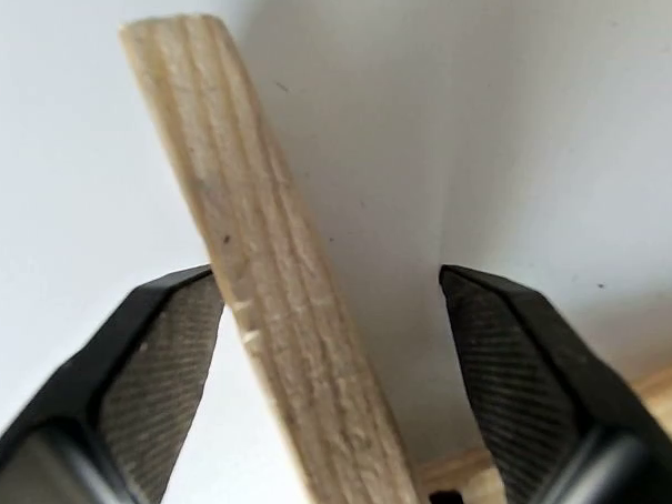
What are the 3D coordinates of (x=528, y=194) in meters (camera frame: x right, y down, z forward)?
(0.056, -0.017, 0.099)

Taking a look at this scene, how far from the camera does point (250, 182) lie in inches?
2.78

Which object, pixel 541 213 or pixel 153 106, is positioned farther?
pixel 541 213

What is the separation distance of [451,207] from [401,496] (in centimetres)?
7.3

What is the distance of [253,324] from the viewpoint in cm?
6.6

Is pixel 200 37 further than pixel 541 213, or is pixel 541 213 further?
pixel 541 213

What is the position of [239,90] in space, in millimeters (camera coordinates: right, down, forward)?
(-20, -34, 72)

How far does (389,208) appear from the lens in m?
0.10

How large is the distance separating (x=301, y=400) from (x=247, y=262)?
0.100 ft

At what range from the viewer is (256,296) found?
67mm

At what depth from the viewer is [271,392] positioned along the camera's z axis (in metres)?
0.07

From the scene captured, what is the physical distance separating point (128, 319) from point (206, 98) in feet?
0.15

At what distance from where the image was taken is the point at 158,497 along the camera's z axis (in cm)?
6.2

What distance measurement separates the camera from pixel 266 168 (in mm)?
71

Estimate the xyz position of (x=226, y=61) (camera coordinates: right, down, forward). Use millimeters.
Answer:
(-23, -40, 72)

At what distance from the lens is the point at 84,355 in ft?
0.18

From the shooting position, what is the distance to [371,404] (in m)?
0.07

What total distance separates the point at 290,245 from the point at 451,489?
2.64 inches

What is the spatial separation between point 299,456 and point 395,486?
1.9cm
